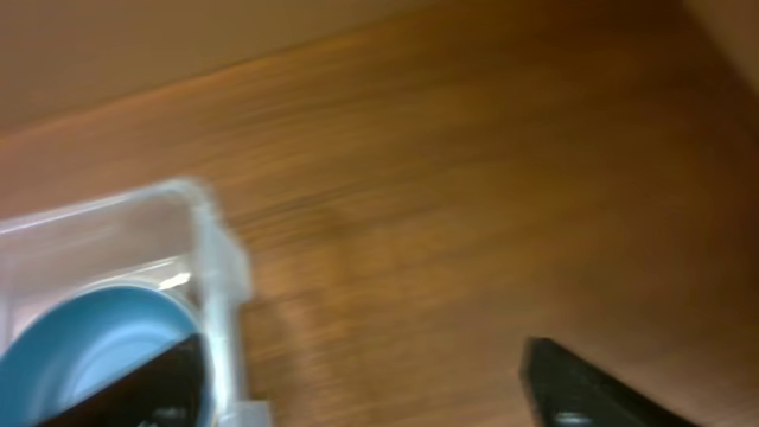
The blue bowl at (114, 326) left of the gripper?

yes

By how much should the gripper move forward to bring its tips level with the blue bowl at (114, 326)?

Approximately 8.7 in.

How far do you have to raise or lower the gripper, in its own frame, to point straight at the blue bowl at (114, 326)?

Down by 7.4 in.

